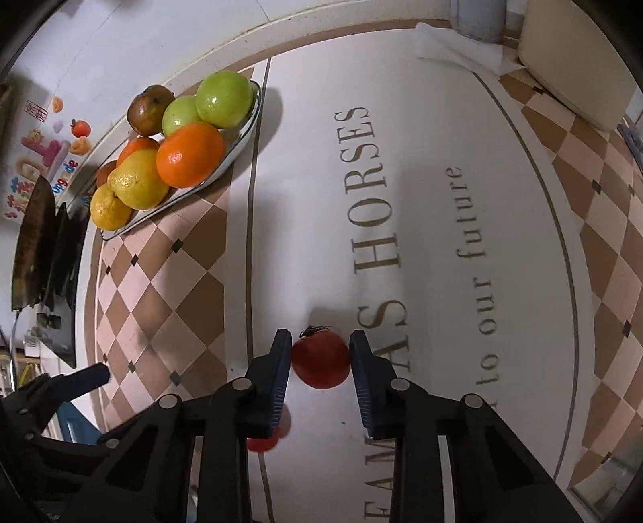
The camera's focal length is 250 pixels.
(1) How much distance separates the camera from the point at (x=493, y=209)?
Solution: Estimated at 129 mm.
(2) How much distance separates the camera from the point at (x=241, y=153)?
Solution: Estimated at 202 mm.
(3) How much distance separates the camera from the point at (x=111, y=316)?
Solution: Estimated at 227 mm.
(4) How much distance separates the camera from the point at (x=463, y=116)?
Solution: Estimated at 146 mm.
